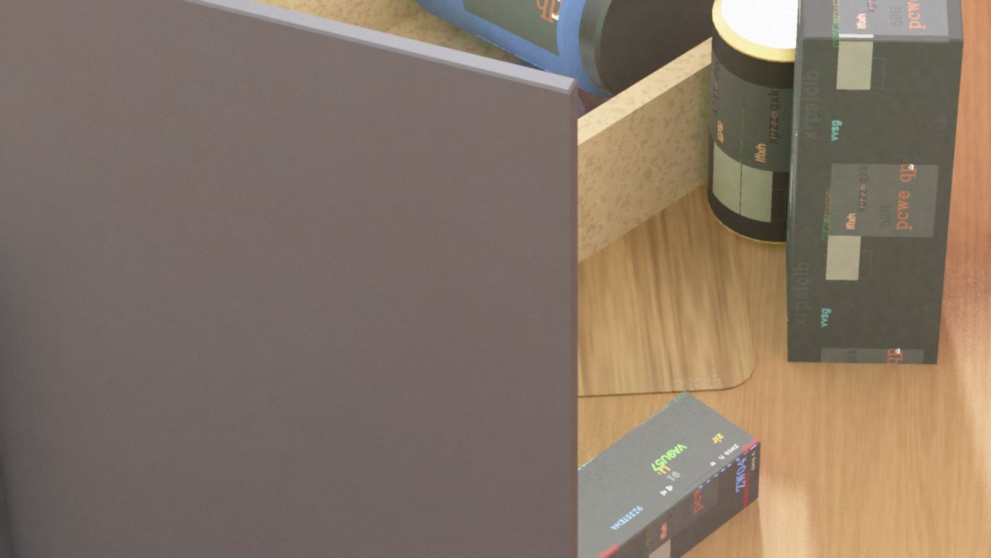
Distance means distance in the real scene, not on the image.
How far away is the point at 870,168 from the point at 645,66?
0.601 ft

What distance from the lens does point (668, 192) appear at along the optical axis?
2.016m

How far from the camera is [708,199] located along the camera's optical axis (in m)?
2.016

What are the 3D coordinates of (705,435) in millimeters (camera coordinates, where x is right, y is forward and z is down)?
(93, 1861, 69)

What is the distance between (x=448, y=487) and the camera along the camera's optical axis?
1571mm

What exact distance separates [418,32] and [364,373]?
0.589m

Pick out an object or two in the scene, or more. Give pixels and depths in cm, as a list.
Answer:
- box (871, 178): 186.6 cm

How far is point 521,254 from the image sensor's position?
1.473 m

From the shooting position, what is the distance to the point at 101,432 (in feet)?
5.331

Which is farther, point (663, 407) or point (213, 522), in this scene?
point (663, 407)

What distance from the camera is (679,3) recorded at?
2.009m

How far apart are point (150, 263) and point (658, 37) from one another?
0.514m

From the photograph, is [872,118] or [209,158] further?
[872,118]

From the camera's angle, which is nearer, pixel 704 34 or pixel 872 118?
pixel 872 118

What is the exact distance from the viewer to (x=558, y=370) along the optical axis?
1.506 metres

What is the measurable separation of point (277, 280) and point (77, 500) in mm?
178

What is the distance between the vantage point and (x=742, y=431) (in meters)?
1.863

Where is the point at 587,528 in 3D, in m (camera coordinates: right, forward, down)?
(0.040, 1.822, 0.108)
